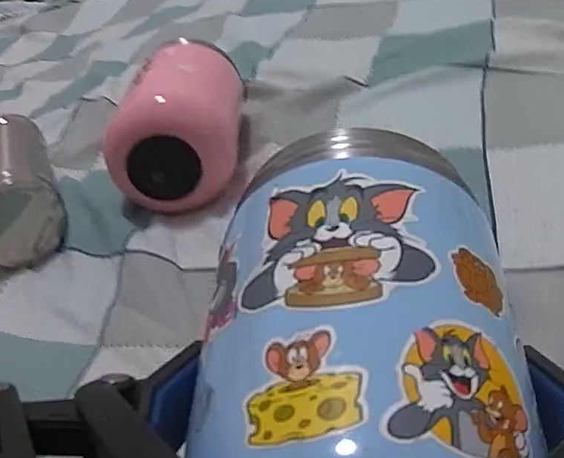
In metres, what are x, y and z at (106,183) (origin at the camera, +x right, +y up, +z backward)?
(-0.124, 0.031, -0.375)

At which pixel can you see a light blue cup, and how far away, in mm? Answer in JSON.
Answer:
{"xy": [362, 300], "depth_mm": 96}

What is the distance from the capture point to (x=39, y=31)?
87.7 centimetres

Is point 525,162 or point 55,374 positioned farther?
point 525,162

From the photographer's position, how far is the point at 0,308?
306mm

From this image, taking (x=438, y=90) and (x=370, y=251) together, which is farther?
(x=438, y=90)

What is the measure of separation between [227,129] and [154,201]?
0.061 m

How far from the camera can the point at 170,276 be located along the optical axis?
288 mm

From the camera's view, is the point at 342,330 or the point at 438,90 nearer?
the point at 342,330

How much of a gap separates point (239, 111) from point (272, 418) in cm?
29.6

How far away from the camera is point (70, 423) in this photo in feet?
0.290

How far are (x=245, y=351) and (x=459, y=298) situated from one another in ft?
0.133

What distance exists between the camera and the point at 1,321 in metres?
0.296

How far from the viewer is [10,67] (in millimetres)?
781

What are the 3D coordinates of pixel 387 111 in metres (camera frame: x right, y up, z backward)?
(0.071, 0.081, -0.370)

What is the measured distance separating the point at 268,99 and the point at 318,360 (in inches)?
13.91

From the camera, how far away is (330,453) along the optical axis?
77mm

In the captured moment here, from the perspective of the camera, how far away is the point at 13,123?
1.345 ft
